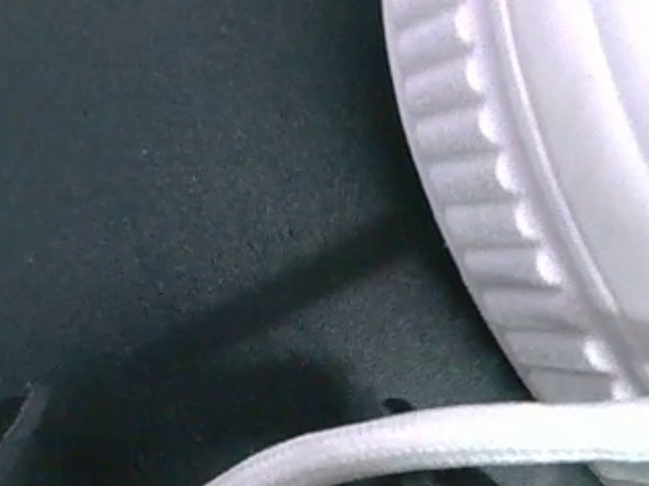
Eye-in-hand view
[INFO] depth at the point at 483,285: 9 centimetres.
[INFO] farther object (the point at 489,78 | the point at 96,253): The point at 96,253.
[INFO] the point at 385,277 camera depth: 11 centimetres.
